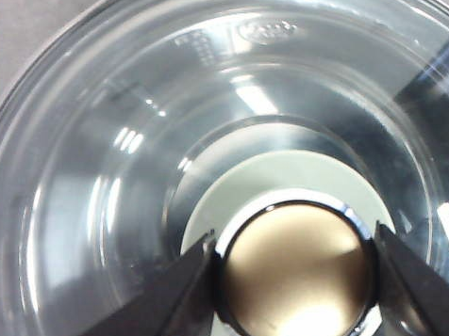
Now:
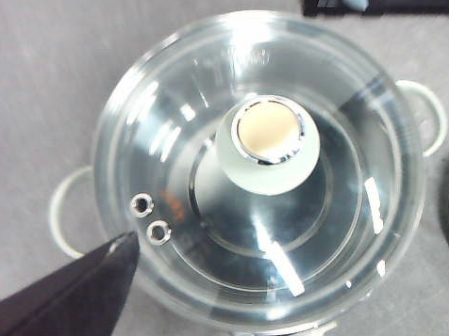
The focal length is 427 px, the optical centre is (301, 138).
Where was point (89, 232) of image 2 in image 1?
hidden
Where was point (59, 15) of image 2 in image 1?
out of view
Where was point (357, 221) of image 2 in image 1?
hidden
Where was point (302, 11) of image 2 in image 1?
out of view
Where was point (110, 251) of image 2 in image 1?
on the gripper
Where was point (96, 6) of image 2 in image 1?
out of view
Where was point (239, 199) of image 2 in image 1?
hidden
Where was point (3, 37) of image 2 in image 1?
out of view
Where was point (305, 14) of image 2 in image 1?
out of view
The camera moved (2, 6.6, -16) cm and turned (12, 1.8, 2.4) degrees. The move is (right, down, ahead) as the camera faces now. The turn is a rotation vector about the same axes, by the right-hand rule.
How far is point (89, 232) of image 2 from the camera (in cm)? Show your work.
Same point in image 1: hidden, so can't triangulate
Depth by eye ≈ 42.5 cm
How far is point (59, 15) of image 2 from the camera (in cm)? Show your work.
Same point in image 1: out of view, so can't triangulate
Depth by eye ≈ 49.5 cm
